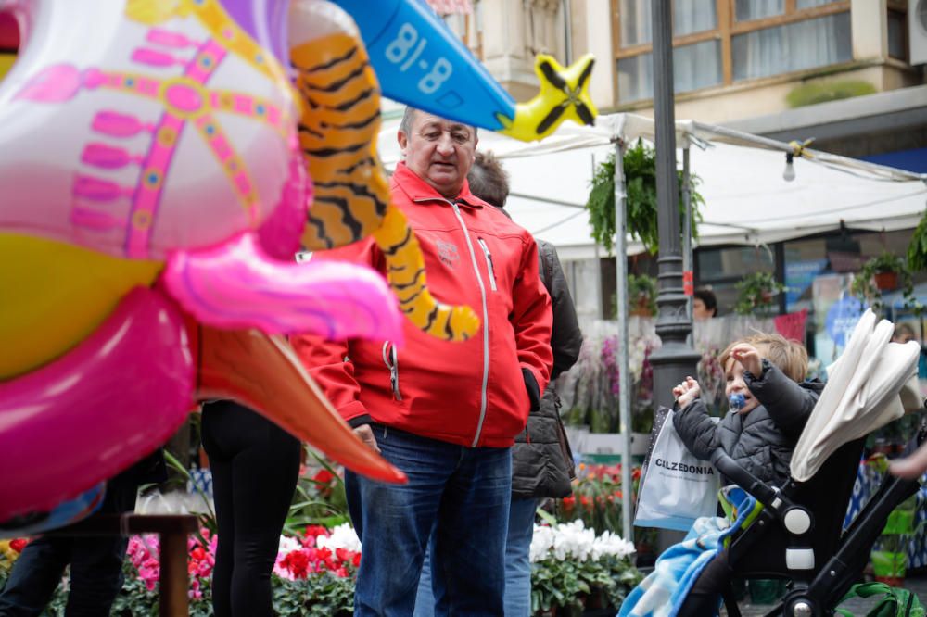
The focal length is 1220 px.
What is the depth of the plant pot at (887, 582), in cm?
759.0
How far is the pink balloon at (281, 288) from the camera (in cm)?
137.0
